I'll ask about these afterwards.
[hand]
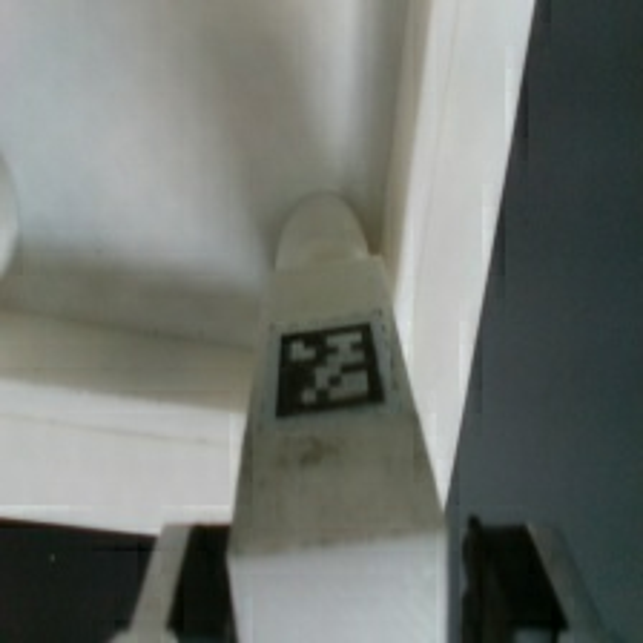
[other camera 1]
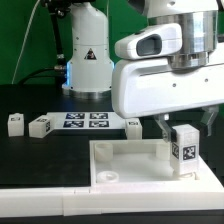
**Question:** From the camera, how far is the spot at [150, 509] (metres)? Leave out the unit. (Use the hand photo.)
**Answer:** 0.144

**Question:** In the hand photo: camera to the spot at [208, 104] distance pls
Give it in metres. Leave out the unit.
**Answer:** 0.141

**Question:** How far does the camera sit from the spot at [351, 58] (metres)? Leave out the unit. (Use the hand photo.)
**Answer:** 0.142

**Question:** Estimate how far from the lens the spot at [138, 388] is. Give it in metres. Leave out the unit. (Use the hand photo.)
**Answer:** 0.138

